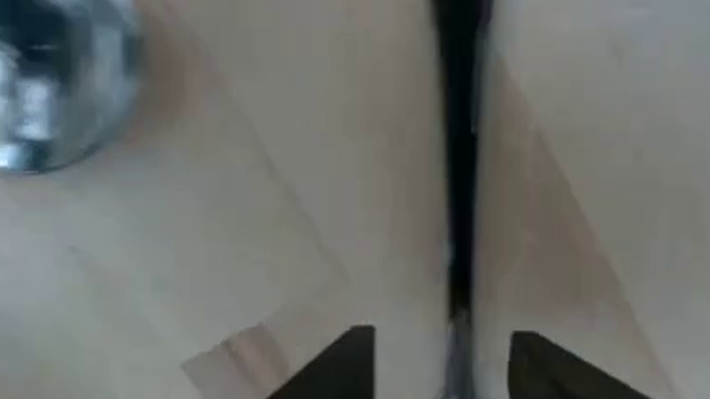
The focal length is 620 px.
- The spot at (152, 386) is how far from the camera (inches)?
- approximately 5.3 in
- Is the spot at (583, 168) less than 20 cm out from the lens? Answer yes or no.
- yes
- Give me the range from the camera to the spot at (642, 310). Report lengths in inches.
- approximately 4.3 in
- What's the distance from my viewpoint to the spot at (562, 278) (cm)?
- approximately 11.0 cm
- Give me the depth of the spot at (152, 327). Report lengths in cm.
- approximately 13.0 cm
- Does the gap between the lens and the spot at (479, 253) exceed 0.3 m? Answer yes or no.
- no
